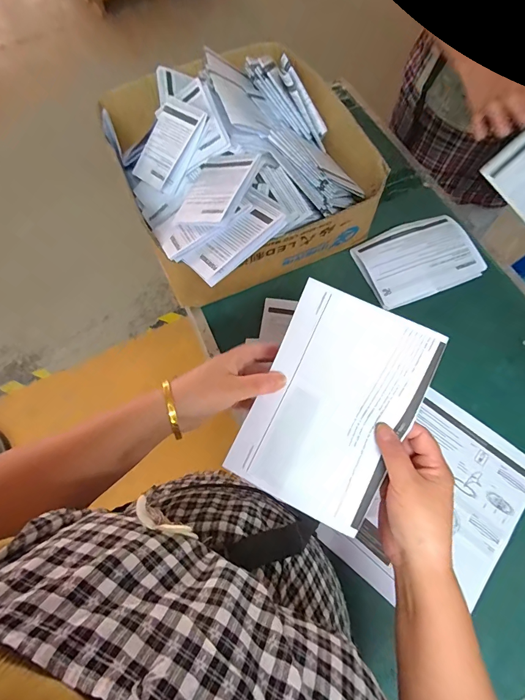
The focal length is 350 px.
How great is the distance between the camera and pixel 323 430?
355 mm

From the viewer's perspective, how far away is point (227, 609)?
191 millimetres

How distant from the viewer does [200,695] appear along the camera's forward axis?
15.2 cm

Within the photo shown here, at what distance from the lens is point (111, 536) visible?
218mm

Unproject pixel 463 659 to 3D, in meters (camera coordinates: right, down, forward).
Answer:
(0.148, 0.228, 0.261)

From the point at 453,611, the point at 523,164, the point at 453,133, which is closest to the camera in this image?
the point at 453,611

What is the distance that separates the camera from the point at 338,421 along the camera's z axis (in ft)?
1.168

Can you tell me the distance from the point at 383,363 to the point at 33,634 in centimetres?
29.6

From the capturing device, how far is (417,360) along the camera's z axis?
12.77 inches

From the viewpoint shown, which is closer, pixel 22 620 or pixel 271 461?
pixel 22 620

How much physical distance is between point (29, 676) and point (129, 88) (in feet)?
2.873

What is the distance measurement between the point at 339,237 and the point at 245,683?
62.6 cm

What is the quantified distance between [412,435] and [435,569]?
0.111 metres

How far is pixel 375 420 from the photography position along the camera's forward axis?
0.348 metres

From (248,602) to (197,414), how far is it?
6.96 inches

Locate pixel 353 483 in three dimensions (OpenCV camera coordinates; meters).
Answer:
(0.087, 0.128, 0.338)

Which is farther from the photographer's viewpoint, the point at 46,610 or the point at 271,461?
the point at 271,461

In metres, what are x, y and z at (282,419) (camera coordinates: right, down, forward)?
(0.021, 0.070, 0.356)

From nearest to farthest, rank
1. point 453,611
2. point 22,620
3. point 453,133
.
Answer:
point 22,620 → point 453,611 → point 453,133

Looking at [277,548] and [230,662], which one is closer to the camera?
[230,662]

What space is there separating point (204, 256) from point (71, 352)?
4.050 ft

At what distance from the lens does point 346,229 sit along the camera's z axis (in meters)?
0.634

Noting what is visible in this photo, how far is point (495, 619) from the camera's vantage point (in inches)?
18.47
